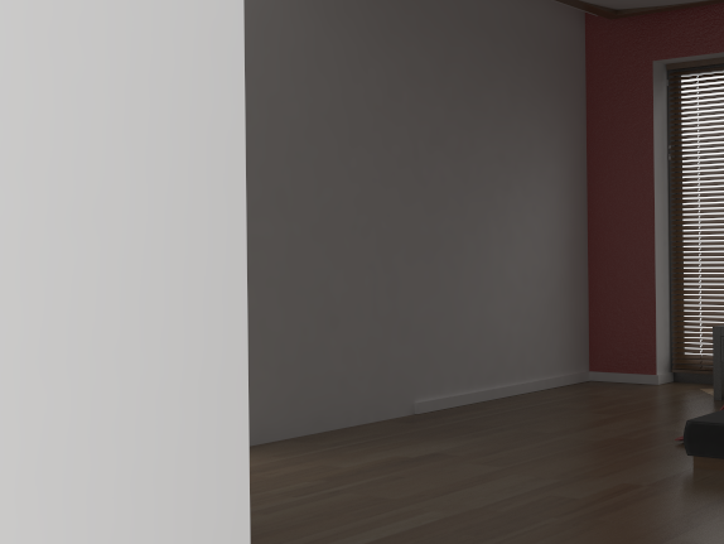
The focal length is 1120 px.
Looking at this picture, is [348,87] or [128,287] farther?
[348,87]

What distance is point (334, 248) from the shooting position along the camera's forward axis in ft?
18.2

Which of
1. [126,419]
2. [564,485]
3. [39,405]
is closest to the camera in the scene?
[39,405]

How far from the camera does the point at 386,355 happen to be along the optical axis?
584cm

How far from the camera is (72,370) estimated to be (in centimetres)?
52

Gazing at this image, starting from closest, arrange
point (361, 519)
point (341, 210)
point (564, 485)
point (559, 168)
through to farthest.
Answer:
point (361, 519), point (564, 485), point (341, 210), point (559, 168)

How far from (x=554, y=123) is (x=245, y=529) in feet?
22.1

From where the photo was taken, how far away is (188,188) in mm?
572

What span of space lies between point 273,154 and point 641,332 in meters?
3.12

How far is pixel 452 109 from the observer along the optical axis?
6.28 m

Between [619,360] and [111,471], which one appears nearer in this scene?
[111,471]

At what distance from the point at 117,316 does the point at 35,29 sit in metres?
0.13

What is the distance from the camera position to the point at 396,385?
5.90 metres

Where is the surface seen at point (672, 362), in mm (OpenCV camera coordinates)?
(2045, 599, 7223)

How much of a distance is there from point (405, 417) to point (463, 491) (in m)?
1.93

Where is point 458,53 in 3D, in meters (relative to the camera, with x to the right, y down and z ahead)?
(0.55, -1.24, 6.33)

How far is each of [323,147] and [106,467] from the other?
197 inches

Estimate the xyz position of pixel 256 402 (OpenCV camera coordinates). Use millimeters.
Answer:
(-473, 589, 5152)

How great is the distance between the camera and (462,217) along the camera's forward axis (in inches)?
250

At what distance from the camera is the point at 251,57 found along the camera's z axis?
513 centimetres

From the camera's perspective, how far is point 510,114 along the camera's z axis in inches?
265

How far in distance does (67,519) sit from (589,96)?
23.6 ft

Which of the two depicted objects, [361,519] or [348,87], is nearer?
[361,519]
